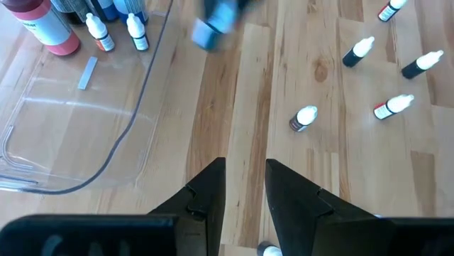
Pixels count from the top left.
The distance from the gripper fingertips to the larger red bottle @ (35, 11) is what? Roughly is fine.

approx 26 cm

